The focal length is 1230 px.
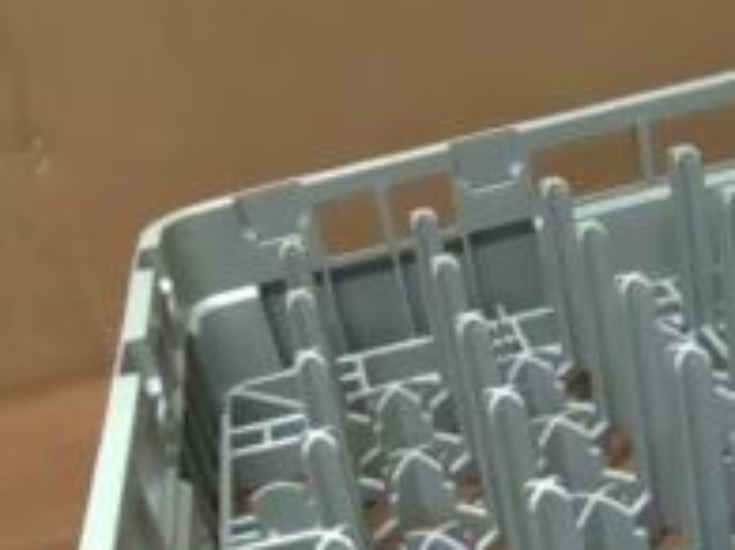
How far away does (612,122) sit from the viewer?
51.9 cm

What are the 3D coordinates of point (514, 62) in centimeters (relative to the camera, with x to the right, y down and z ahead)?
(6.9, -10.0, 59.3)

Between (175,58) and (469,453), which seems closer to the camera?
(469,453)

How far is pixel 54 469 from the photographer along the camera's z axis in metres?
0.55

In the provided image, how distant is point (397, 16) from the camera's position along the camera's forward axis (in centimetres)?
58.4

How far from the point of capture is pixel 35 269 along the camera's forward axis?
0.63 meters

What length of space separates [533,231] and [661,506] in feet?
0.54

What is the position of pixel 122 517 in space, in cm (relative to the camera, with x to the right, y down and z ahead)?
(-5.9, 5.8, 28.8)

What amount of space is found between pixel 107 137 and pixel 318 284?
148mm

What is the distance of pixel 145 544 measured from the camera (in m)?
0.31

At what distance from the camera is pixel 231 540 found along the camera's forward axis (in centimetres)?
43.1

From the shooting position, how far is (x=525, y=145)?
526 mm

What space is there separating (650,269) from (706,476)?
0.17 metres

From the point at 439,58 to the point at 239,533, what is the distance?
0.855 ft

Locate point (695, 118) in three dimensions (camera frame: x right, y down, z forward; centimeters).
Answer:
(14.0, -6.6, 53.4)

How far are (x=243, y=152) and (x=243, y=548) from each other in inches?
9.46

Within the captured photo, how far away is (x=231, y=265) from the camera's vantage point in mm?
525

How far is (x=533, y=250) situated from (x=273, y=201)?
0.376 ft

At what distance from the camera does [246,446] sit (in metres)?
0.49
